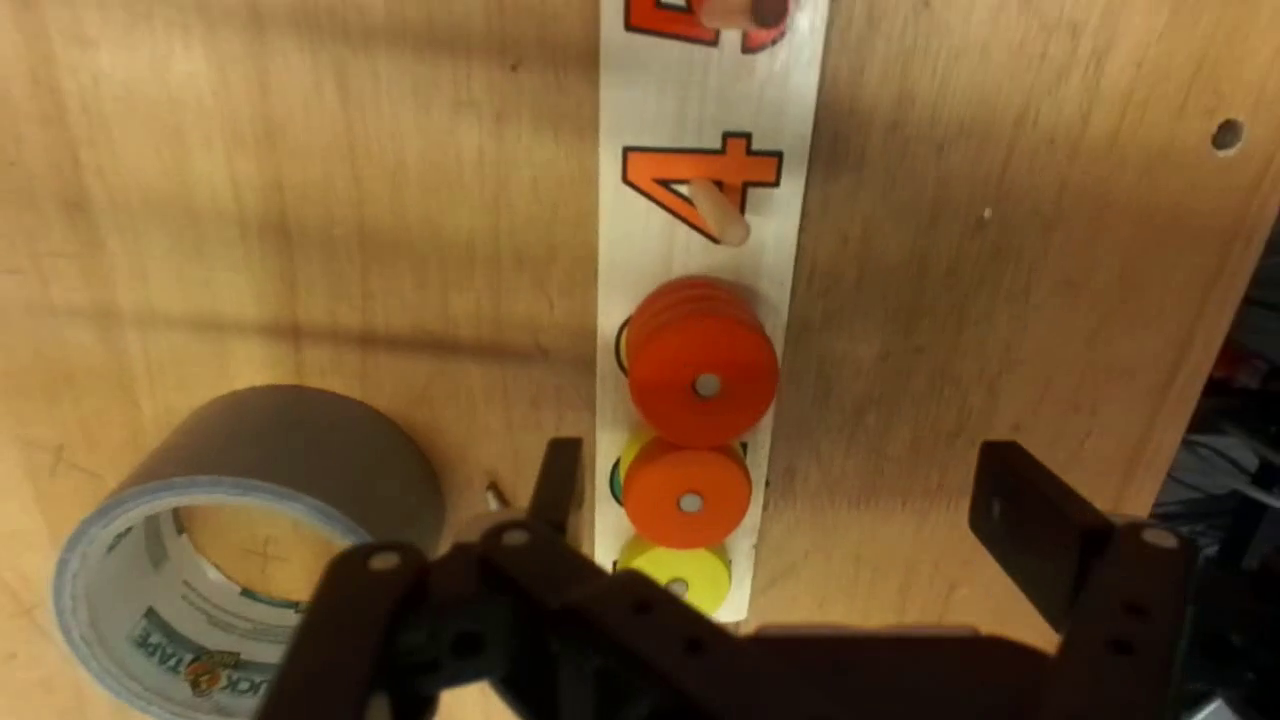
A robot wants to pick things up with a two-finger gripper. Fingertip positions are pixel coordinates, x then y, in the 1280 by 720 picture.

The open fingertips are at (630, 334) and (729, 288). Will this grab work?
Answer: No

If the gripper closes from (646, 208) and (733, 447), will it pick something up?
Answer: Yes

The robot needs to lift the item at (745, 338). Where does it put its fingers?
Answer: [[590, 370], [791, 304]]

